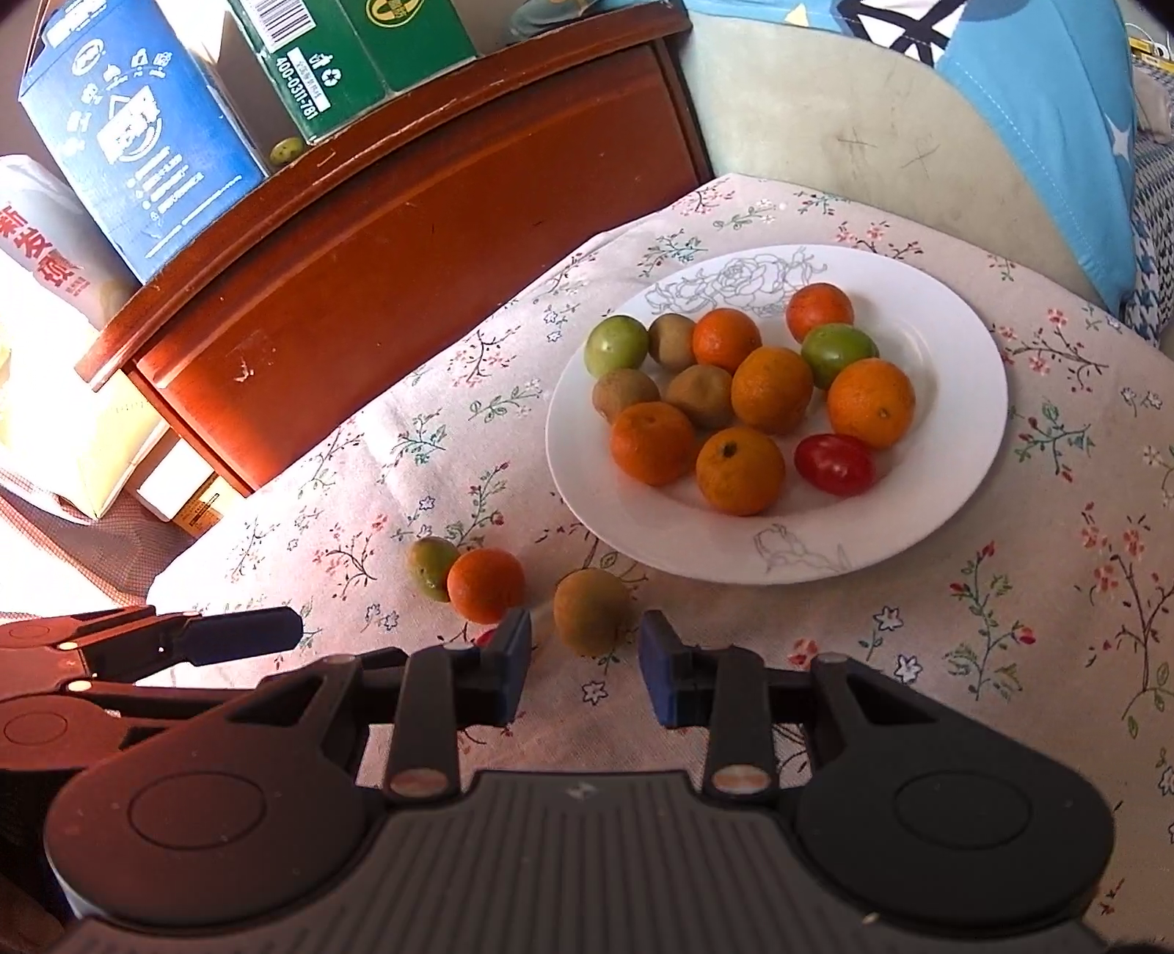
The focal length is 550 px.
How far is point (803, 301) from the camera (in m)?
0.211
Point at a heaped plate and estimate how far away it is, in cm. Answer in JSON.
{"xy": [947, 507], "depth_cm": 14.6}
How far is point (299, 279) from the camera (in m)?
0.300
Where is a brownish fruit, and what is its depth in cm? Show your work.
Pixel: (591, 611)
Edges: (592, 567), (592, 657)
Span in pixels = 657 - 567 = 90 px
Physical span ≈ 3.1 cm
Distance from the camera = focal length * physical span / span in pixels = 550 * 3.1 / 90 = 18.9 cm
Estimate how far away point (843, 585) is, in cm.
16.3
